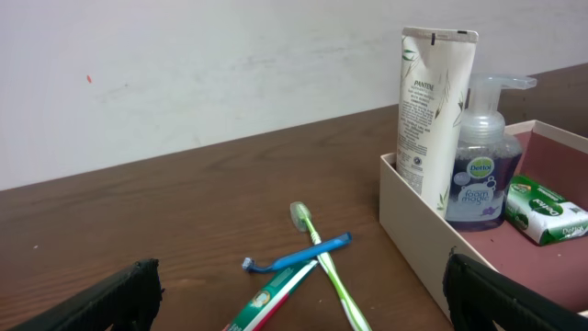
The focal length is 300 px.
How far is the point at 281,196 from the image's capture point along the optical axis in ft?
1.42

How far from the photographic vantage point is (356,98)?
0.64m

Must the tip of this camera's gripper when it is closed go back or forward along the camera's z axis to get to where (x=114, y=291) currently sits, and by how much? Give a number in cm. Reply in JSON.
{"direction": "back", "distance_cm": 2.3}

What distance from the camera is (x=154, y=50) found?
1.691 feet

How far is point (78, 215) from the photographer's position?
460 mm

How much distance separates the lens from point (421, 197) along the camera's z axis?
24.9 centimetres

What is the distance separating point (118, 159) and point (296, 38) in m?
0.42

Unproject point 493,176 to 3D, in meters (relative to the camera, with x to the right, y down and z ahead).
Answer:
(0.189, 0.010, 0.284)

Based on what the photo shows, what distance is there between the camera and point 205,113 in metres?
0.59

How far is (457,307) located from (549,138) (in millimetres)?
341

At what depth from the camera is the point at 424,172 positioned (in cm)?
25.9

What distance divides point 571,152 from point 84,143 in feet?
2.41

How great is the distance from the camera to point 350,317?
256mm

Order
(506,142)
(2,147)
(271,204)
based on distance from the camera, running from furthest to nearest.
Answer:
(2,147) > (271,204) > (506,142)

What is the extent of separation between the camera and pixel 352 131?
588mm

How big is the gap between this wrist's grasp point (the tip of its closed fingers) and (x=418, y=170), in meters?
0.20

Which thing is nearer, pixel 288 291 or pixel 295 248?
pixel 288 291

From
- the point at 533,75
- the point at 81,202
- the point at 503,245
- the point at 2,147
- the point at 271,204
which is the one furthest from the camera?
the point at 533,75

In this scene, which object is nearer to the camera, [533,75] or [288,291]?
[288,291]

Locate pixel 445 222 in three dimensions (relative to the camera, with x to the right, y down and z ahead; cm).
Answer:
(10.9, 4.2, 21.8)

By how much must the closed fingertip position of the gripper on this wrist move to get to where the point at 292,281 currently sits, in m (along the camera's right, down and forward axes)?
(-0.003, 0.080, 0.198)

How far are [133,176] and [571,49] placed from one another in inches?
40.03

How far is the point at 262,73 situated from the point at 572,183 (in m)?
0.48

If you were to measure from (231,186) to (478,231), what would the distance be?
1.114ft

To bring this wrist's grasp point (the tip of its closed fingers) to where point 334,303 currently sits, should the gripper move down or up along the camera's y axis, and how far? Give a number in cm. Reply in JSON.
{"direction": "down", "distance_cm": 9.4}

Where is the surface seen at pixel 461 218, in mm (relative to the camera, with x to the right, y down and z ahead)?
(174, 55, 313)

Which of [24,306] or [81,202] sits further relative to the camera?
[81,202]
